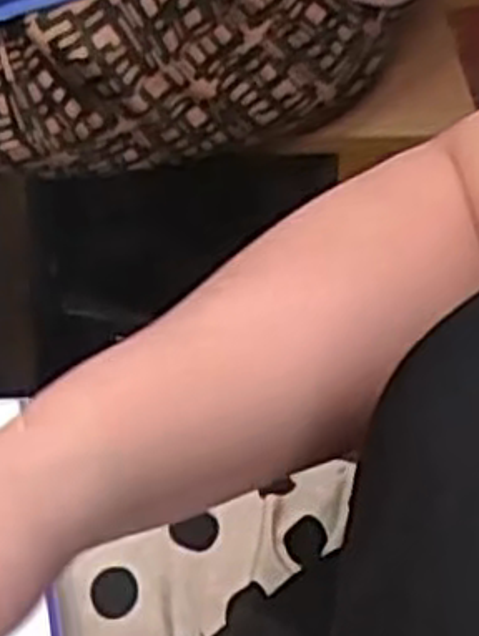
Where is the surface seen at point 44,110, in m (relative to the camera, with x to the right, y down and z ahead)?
(-0.126, -0.133, 0.744)

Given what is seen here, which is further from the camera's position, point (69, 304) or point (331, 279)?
point (69, 304)

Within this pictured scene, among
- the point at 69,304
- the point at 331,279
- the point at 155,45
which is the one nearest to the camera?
the point at 331,279

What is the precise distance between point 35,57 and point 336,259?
1.354 ft

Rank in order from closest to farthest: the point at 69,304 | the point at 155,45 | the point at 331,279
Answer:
the point at 331,279 → the point at 155,45 → the point at 69,304

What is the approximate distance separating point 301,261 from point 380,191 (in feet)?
0.160

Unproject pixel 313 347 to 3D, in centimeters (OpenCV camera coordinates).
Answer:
(2.2, 0.9, 35.0)

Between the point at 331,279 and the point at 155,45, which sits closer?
the point at 331,279

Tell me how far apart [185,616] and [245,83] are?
38.1 centimetres

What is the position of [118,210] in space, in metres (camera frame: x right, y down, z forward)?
(-0.105, -0.094, 1.008)

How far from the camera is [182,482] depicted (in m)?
0.331

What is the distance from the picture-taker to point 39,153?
76.5cm

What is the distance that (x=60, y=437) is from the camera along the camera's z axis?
11.92 inches

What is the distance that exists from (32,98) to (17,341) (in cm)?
40.3

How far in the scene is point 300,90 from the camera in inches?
31.40

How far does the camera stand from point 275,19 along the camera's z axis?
76.6 centimetres

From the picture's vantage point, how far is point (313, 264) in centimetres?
37.1

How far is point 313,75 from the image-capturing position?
31.25 inches

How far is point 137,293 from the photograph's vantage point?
1.101m

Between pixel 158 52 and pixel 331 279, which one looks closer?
pixel 331 279

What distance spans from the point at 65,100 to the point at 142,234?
1.008ft

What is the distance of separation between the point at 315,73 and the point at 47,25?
18.5cm

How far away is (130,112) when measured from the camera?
74.6 centimetres
